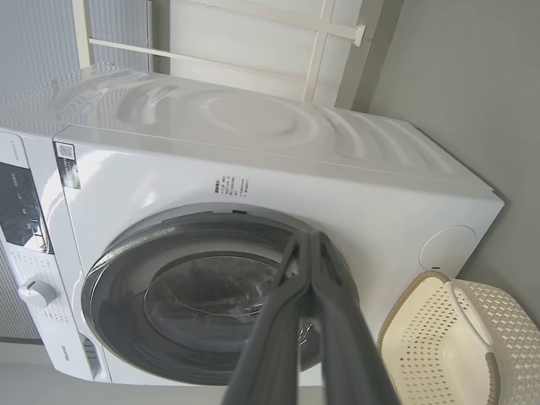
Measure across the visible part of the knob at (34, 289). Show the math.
True span: about 5.1 cm
Edge pixels: (26, 281), (48, 305)
Span in pixels = sqrt((48 - 26)^2 + (305 - 281)^2) = 33 px
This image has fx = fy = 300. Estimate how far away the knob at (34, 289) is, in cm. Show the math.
Depth = focal length * true span / span in pixels = 300 * 5.1 / 33 = 46.4 cm
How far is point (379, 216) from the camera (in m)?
0.47
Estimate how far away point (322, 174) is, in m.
0.43
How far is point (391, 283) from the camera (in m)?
0.55
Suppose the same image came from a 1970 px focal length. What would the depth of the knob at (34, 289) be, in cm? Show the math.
Depth = focal length * true span / span in pixels = 1970 * 5.1 / 33 = 304.5 cm
